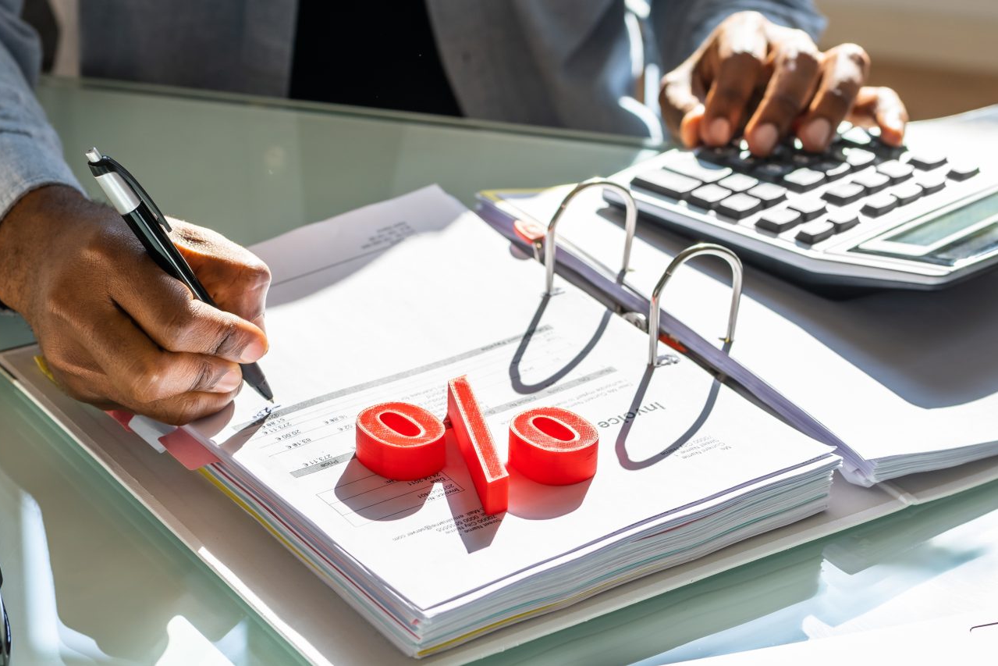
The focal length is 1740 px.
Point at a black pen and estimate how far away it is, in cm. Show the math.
Pixel: (157, 236)
Endpoints: (93, 148), (271, 399)
Size in pixels = √((271 − 93)² + (399 − 148)²) = 308 px
Actual size ≈ 10.1 cm
Distance = focal length × actual size / size in pixels = 1740 × 10.1 / 308 = 57.1 cm
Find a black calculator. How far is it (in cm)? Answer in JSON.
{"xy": [862, 212], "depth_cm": 69.6}
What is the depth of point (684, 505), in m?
0.529
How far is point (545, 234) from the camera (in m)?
0.689
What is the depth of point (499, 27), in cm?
103.8
